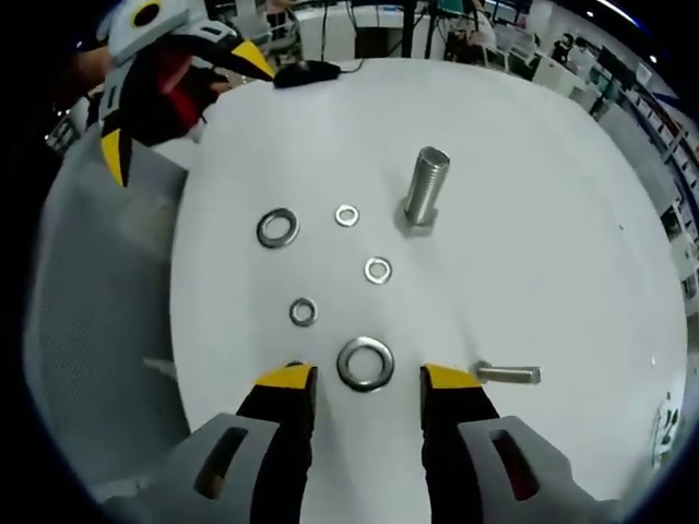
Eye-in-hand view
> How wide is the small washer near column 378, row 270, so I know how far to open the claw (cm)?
1.9 cm
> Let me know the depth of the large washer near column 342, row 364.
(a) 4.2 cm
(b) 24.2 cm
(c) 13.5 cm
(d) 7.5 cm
c
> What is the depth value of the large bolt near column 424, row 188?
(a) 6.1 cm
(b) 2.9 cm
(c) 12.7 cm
c
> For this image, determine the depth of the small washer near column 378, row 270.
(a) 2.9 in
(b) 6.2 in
b
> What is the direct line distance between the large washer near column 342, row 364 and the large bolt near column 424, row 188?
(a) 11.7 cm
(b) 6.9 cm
a
